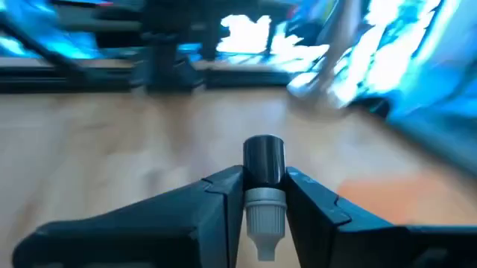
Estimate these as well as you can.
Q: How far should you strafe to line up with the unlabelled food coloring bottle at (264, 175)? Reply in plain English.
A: The lateral offset of the unlabelled food coloring bottle at (264, 175) from the gripper fingertips is 2 mm to the left.
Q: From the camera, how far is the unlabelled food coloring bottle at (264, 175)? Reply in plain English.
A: In this image, the depth of the unlabelled food coloring bottle at (264, 175) is roughly 97 mm.
